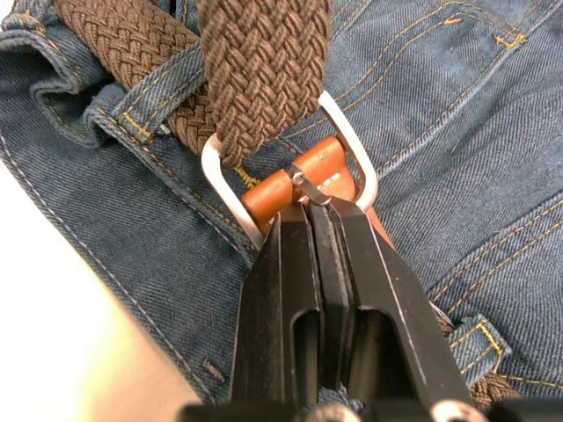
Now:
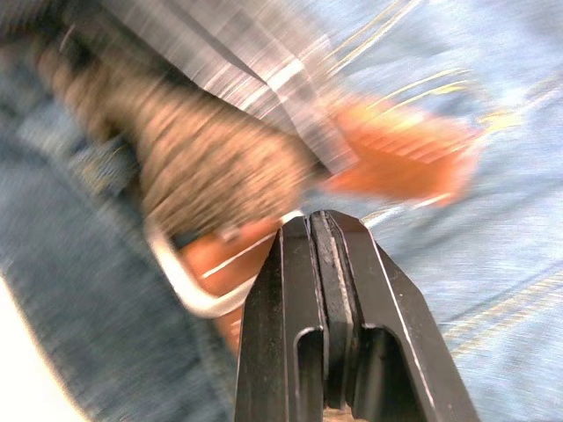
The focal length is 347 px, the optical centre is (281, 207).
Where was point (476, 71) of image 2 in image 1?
[475, 2]
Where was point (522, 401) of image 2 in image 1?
out of view
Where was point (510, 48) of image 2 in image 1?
out of view
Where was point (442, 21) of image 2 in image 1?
out of view
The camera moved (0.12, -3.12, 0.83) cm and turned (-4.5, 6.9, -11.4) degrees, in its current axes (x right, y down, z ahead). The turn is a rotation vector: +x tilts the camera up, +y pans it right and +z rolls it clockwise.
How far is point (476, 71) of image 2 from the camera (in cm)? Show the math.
Same point in image 1: (475, 2)
Lens distortion: small
Without the rotation = (475, 2) rotated by (4.5, -6.9, 11.4) degrees = (468, 17)
Shift in y = 17 - 71 = -54 px
Pixels from centre = 17 - 207 = -190 px
Depth = (focal length · move down - pixels from centre · move ahead) / shift = (347 · (-3.12) - (-190) · 0.83) / (-54) = (-1082.64 - (-157.7)) / (-54) = -924.94 / (-54) = 17.1 cm
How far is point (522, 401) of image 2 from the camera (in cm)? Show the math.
Same point in image 1: out of view, so can't triangulate
Depth by eye ≈ 12.7 cm
